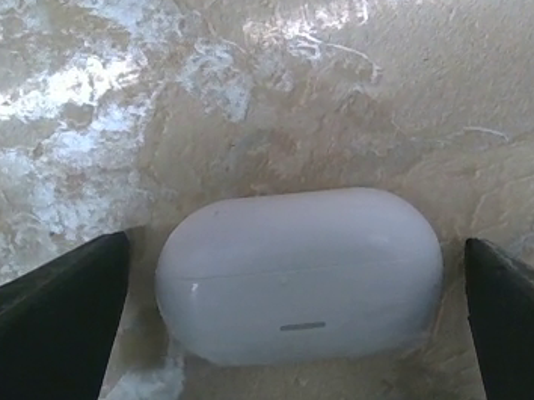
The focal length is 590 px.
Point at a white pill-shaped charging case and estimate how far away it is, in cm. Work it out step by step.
Position in the image: (308, 276)
Edge pixels: (157, 289), (441, 265)
Size in pixels = √((441 − 157)² + (289 − 265)²) = 285 px
Physical size ≈ 6.5 cm
Distance = focal length × physical size ÷ size in pixels = 590 × 6.5 ÷ 285 = 13.5 cm
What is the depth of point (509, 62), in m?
0.150
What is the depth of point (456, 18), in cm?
14.9
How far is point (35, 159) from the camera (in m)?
0.149
